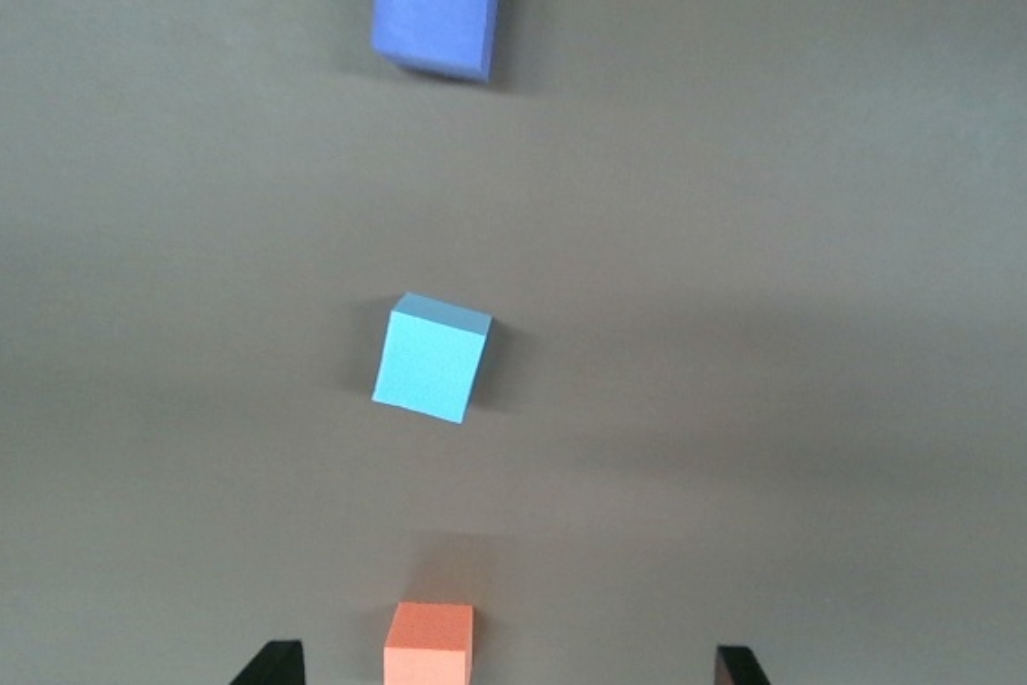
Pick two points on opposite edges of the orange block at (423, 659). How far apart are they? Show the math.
Actual span: about 6.3 cm
Opposite edges: (384, 658), (470, 662)
Span in the image = sqrt((470 - 384)^2 + (662 - 658)^2) = 86 px
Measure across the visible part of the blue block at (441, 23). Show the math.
Actual span: about 6.4 cm
Opposite edges: (373, 20), (493, 27)
Span in the image = sqrt((493 - 373)^2 + (27 - 20)^2) = 120 px
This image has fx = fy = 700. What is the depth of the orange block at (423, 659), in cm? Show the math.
Distance from the camera = focal length * actual span / span in the image = 700 * 6.3 / 86 = 51.3 cm
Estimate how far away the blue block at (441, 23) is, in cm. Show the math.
Distance from the camera = focal length * actual span / span in the image = 700 * 6.4 / 120 = 37.3 cm
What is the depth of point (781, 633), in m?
0.585
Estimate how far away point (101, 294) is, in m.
0.471
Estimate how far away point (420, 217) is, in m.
0.462
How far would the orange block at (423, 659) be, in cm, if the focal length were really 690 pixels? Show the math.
Distance from the camera = focal length * actual span / span in the image = 690 * 6.3 / 86 = 50.5 cm
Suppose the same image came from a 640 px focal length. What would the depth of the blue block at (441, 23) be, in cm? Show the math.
Distance from the camera = focal length * actual span / span in the image = 640 * 6.4 / 120 = 34.1 cm
